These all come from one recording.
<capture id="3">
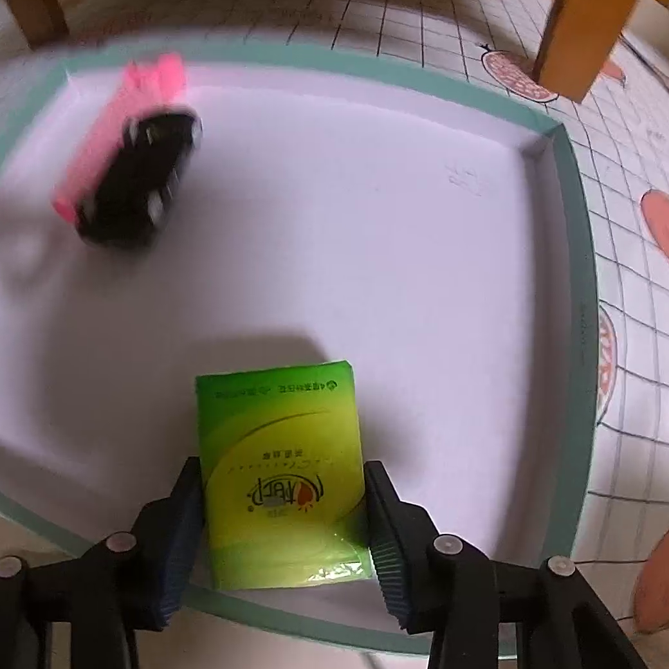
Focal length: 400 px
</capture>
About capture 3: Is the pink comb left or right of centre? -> left
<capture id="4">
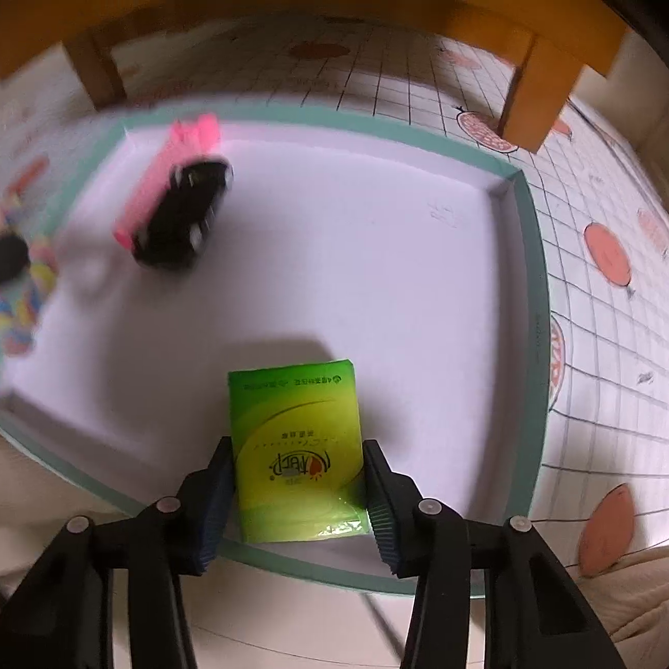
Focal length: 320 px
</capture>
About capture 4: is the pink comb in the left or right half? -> left
